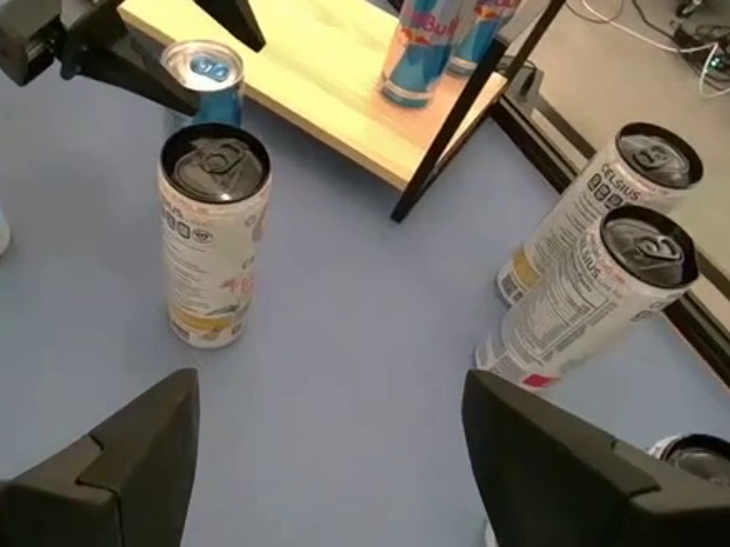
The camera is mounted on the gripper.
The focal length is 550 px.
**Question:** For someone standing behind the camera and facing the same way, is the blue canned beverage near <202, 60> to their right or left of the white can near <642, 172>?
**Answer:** left

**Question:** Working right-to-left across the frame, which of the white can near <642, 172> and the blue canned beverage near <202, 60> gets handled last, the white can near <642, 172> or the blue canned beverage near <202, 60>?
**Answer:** the blue canned beverage

